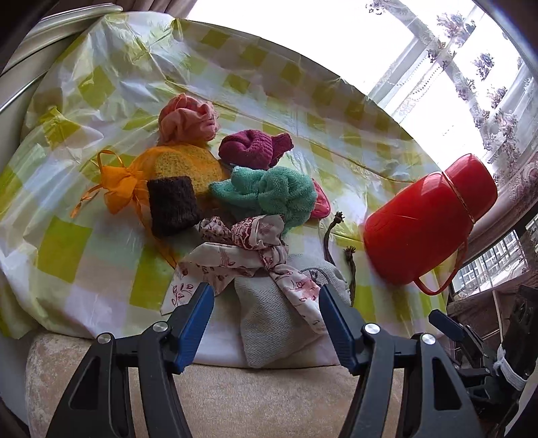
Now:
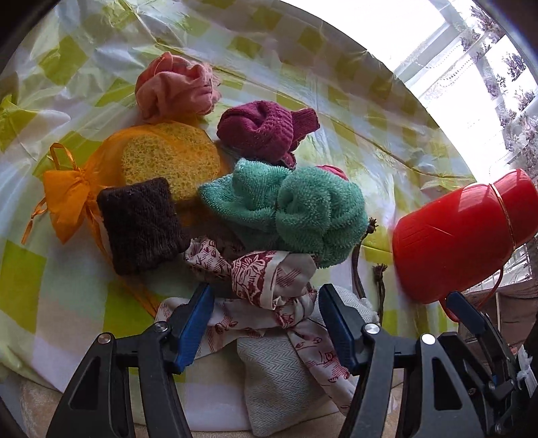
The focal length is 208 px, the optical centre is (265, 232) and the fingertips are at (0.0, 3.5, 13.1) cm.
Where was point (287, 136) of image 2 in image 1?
[268, 154]
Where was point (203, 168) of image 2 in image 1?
[211, 176]
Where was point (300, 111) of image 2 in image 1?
[278, 135]
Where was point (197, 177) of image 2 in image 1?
[207, 181]
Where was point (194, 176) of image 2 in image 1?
[205, 180]
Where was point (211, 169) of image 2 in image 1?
[216, 176]
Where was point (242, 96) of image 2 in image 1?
[235, 126]
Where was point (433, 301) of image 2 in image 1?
[407, 282]
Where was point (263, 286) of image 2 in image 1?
[251, 232]
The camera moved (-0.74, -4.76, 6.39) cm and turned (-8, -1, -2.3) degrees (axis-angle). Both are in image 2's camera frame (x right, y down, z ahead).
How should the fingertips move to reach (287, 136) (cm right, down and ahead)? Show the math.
Same point in image 1: (268, 154)
Lens distortion: too large to triangulate
Depth by eye ≈ 17.0 cm
Right of the camera ≈ 2.0 cm
Down from the camera ≈ -8.5 cm
Offset = (right, down, depth) − fingertips = (2.0, -8.5, 17.0) − (0.0, 3.5, 13.1) = (2.0, -12.0, 3.9) cm
Between the fingers? no
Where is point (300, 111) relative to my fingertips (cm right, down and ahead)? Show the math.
Same point in image 1: (278, 135)
Lens distortion: too large to triangulate
Depth by eye ≈ 18.7 cm
Right of the camera ≈ 3.7 cm
Down from the camera ≈ -12.6 cm
Offset = (right, down, depth) − fingertips = (3.7, -12.6, 18.7) − (0.0, 3.5, 13.1) = (3.7, -16.1, 5.6) cm
Between the fingers? no
